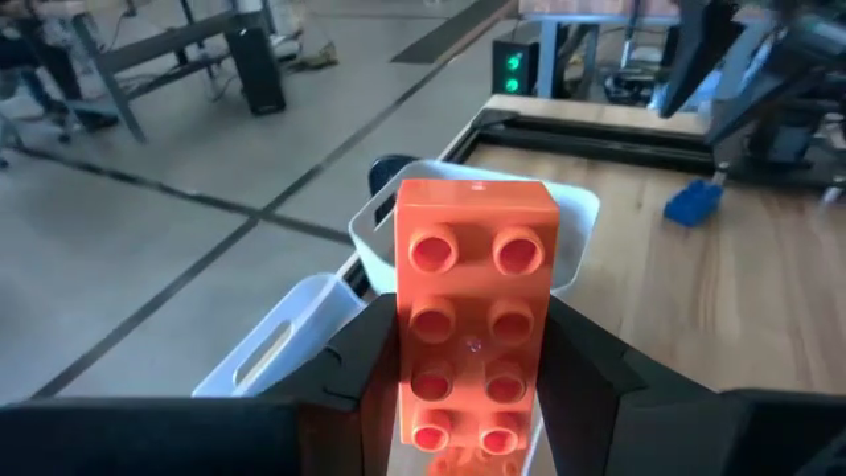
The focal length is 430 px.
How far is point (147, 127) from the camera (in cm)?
309.4
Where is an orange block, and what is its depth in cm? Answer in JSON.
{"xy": [477, 226], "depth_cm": 8.1}
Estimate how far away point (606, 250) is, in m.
0.440
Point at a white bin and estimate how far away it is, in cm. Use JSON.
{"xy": [576, 200], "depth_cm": 38.9}
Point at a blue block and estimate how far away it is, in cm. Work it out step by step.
Pixel: (689, 209)
Endpoints: (682, 191), (708, 217)
Apparent size = sqrt((708 - 682)**2 + (217 - 191)**2) = 37 px
Actual size ~ 4.0 cm
Distance from the camera = focal length * actual size / apparent size = 430 * 4.0 / 37 = 46.5 cm
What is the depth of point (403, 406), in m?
0.098
